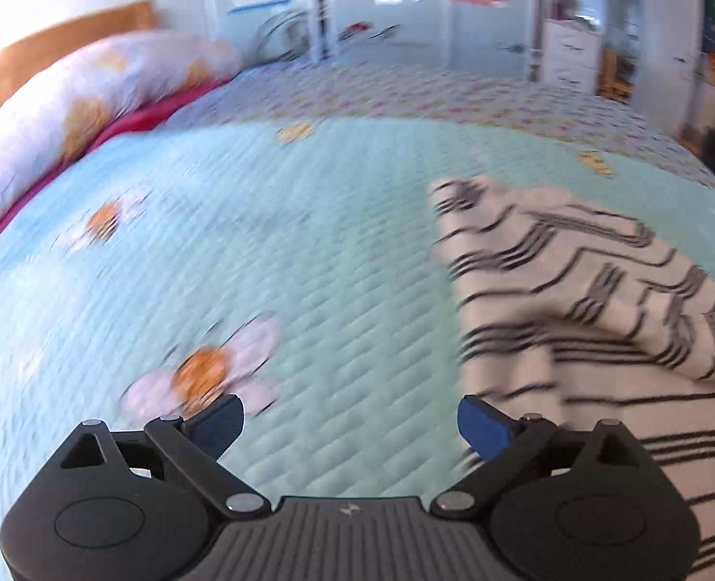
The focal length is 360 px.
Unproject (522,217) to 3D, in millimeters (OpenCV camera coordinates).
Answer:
(164, -74, 324)

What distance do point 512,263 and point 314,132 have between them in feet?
1.478

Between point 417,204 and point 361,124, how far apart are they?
298mm

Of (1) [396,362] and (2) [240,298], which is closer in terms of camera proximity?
(1) [396,362]

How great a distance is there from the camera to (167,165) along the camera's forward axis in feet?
1.798

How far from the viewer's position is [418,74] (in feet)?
3.206

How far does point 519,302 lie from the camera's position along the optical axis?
247 mm

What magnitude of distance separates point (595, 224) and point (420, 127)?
1.181 ft

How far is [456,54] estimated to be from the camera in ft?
5.557

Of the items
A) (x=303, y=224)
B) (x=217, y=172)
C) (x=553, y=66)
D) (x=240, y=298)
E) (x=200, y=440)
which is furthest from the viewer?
(x=553, y=66)

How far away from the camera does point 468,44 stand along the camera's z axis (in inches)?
64.42

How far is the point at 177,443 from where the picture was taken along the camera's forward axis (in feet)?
0.244

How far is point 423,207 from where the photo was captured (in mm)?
391

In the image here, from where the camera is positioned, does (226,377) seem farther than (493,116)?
No

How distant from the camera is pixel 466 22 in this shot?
154.2cm

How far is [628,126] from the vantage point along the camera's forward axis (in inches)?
30.11

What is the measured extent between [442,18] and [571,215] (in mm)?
1907

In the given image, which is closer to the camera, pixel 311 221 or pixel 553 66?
pixel 311 221

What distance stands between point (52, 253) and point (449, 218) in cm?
55.2

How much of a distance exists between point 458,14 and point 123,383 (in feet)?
7.314

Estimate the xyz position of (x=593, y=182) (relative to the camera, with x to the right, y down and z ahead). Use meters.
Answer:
(0.374, -0.176, 0.457)

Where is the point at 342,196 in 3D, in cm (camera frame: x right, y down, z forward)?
(-1.8, -11.2, 41.6)

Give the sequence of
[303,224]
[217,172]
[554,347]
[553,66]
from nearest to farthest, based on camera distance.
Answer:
[554,347] < [303,224] < [217,172] < [553,66]
